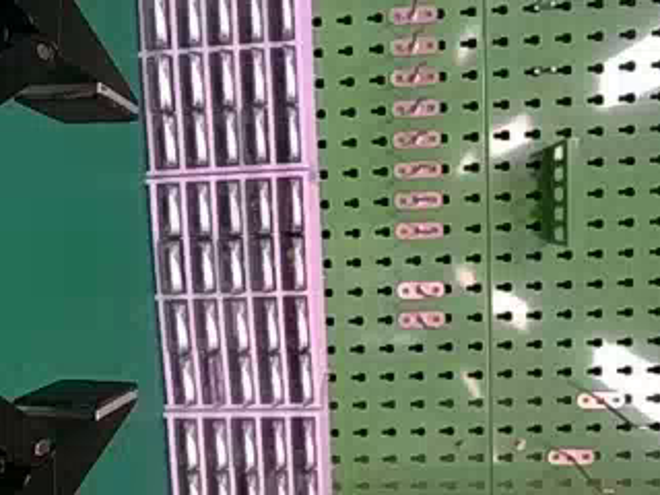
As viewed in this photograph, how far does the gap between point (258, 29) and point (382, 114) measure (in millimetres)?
248

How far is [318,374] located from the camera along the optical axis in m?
0.624

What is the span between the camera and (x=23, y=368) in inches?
15.14

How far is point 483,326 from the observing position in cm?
74.3

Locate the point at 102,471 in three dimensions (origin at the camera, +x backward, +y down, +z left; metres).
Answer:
(-0.489, 0.247, 0.251)

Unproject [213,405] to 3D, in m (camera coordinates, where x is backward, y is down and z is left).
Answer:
(-0.631, 0.224, 0.165)

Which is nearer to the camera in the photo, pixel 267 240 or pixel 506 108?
pixel 267 240

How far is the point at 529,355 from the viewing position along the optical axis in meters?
0.740

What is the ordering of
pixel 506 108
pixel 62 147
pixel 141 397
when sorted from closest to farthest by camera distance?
pixel 62 147 → pixel 141 397 → pixel 506 108

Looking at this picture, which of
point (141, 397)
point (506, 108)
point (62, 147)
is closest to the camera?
point (62, 147)

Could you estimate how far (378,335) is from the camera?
2.487ft

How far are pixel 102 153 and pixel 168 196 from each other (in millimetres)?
109

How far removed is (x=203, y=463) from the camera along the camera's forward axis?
631mm

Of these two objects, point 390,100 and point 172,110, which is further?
point 390,100

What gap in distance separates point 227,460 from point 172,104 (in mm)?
503

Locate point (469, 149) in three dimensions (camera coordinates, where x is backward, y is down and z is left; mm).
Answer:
(-725, -160, -228)

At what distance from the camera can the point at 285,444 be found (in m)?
0.621

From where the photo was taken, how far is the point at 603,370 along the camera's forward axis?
73.2 cm

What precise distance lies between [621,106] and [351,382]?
63.4 centimetres

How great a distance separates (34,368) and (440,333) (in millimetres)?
573

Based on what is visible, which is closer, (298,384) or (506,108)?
(298,384)

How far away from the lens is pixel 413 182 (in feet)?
2.413

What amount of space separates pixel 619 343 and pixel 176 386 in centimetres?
71.0
